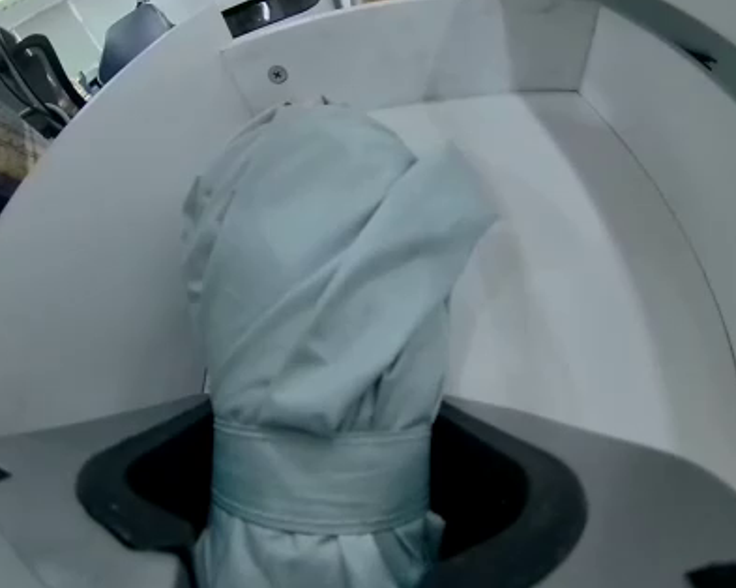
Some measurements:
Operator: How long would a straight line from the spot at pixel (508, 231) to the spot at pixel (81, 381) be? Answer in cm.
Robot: 22.9 centimeters
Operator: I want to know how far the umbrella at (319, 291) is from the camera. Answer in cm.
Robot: 7.4 centimeters
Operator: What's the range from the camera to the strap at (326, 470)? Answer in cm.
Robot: 7.7 centimeters
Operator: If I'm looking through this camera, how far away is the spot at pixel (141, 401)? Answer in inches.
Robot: 4.6 inches
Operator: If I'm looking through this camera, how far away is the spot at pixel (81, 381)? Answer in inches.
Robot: 3.4 inches
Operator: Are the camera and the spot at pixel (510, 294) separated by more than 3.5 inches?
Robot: Yes
